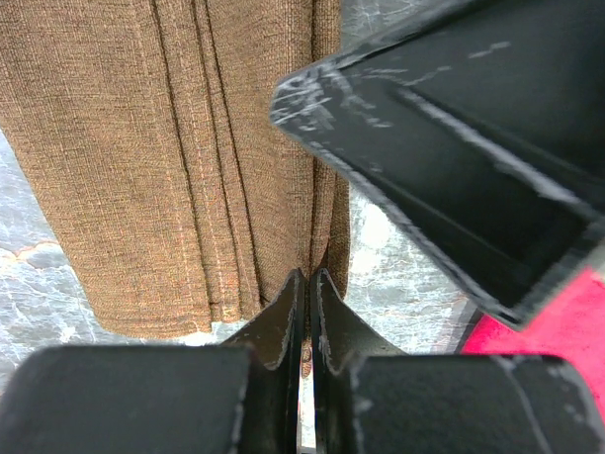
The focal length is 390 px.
<question>Taking depth into account, what's the distance between the surface at (458, 154) and the surface at (436, 75)?
(a) 1.6 cm
(b) 3.2 cm</question>
<answer>(a)</answer>
<question>What depth would a depth sensor at the camera report for the surface at (458, 154)?
(a) 0.8 cm
(b) 1.8 cm
(c) 7.9 cm
(d) 3.7 cm</question>
<answer>(c)</answer>
<question>Tell me how far into the scene the surface at (191, 165) sits, measured from the camera.
(a) 16.8 cm
(b) 9.3 cm
(c) 54.9 cm
(d) 30.4 cm</question>
<answer>(a)</answer>
